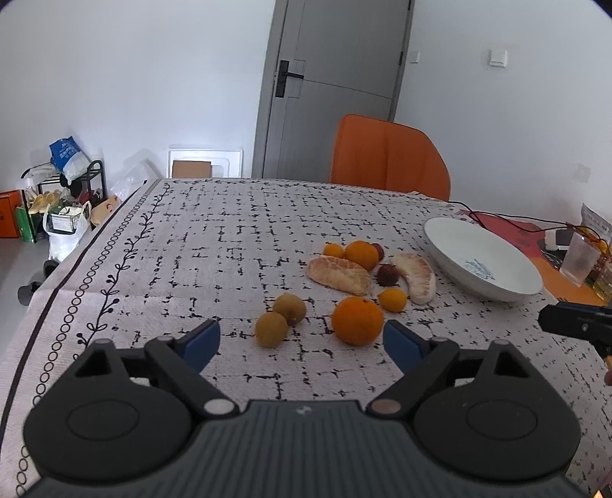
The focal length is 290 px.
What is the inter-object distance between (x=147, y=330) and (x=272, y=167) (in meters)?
1.653

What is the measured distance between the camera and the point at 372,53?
1.440m

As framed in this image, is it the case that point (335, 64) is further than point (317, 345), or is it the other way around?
point (335, 64)

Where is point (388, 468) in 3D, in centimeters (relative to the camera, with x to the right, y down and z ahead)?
(1.6, 3.9, 4.0)

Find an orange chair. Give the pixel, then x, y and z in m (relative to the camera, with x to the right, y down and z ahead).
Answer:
[386, 153], at (0.279, -0.341, 0.881)

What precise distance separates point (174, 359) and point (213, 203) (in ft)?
1.234

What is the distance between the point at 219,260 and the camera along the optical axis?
0.295 metres

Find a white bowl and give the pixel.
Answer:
(451, 245)

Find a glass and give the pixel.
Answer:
[580,264]

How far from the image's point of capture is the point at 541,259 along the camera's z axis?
49.1 cm

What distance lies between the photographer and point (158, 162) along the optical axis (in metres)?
1.558

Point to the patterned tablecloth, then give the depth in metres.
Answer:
[230, 245], 0.323 metres

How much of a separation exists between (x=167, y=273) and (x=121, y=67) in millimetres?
1743

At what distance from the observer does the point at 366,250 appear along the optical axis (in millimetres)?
313

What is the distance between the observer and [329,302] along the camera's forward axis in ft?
0.890

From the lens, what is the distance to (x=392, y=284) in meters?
0.309

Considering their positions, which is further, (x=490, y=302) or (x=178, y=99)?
(x=178, y=99)

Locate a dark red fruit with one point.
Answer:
(387, 275)

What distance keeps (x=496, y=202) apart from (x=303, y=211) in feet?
3.201

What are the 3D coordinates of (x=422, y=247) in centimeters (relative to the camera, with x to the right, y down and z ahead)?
(18.3, -1.2, 40.9)

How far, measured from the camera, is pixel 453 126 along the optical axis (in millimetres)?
1176

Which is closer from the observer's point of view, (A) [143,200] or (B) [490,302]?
(B) [490,302]
